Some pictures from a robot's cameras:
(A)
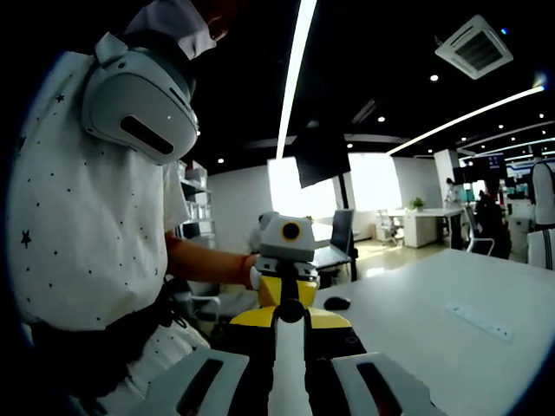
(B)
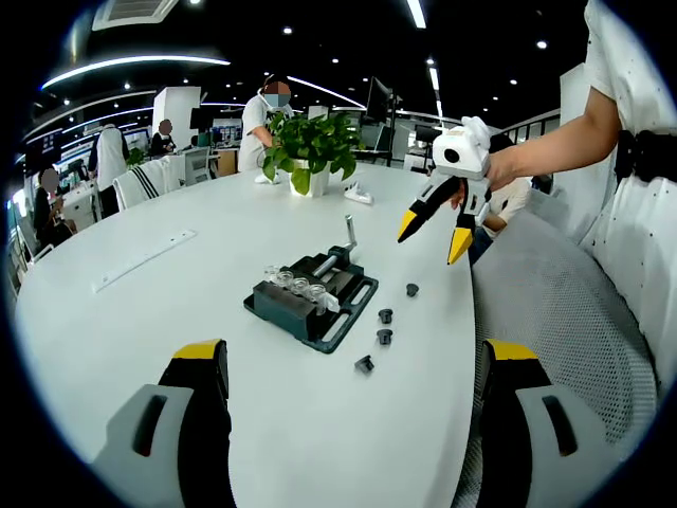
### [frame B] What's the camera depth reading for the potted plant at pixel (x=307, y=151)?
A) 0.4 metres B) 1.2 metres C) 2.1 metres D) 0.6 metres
D

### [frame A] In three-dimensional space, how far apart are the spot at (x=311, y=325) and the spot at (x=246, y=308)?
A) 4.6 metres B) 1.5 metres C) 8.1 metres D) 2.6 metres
B

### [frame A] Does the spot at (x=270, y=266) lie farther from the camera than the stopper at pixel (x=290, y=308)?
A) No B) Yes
B

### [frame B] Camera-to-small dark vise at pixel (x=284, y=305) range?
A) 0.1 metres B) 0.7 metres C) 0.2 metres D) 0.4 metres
C

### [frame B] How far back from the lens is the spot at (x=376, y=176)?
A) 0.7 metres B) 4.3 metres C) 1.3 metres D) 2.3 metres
C

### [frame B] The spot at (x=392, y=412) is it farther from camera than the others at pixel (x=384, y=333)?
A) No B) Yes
A

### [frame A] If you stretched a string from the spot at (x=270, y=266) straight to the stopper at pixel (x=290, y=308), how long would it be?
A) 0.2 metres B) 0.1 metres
B

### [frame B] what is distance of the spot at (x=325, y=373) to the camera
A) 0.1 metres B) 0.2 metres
B

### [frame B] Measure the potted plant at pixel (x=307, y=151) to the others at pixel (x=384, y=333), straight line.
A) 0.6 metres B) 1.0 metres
A

